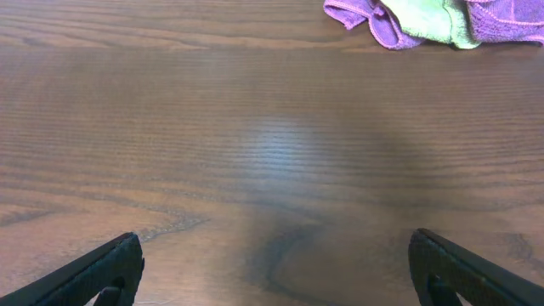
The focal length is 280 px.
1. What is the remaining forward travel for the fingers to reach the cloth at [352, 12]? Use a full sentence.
The cloth at [352, 12] lies ahead of the gripper tips, along the gripper axis, by 10.3in.
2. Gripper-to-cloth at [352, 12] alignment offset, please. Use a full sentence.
To aim the arm at the cloth at [352, 12], jog it 3.5in to the right and 3.4in up.
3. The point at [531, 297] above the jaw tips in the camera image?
No.
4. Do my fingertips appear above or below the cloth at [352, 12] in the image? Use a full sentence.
In the image, the fingertips are below the cloth at [352, 12].
